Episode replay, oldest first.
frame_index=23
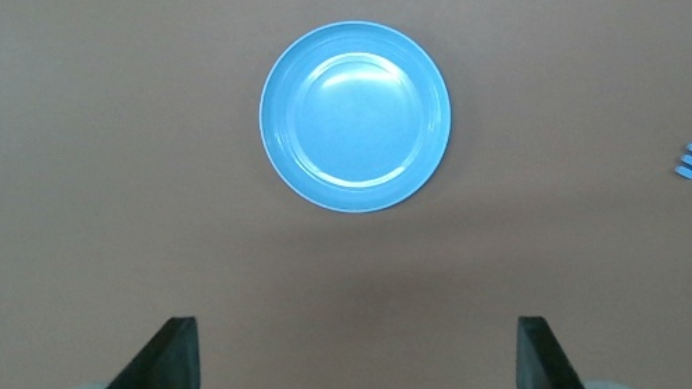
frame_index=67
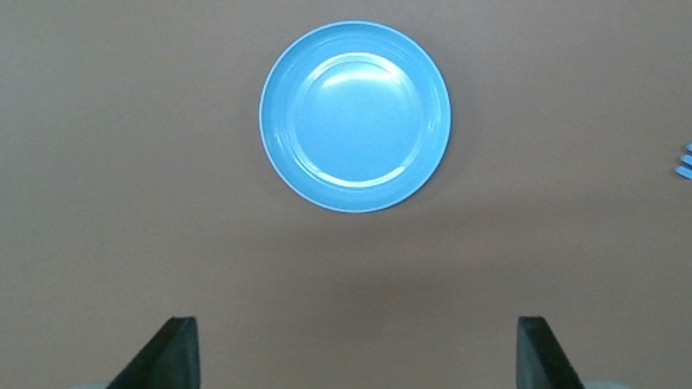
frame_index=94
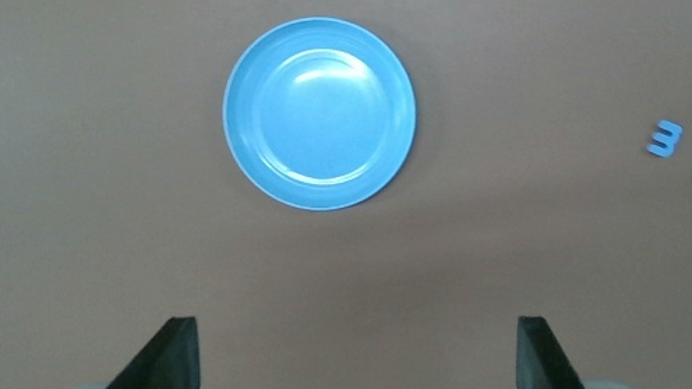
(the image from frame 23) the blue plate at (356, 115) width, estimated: 20 centimeters.
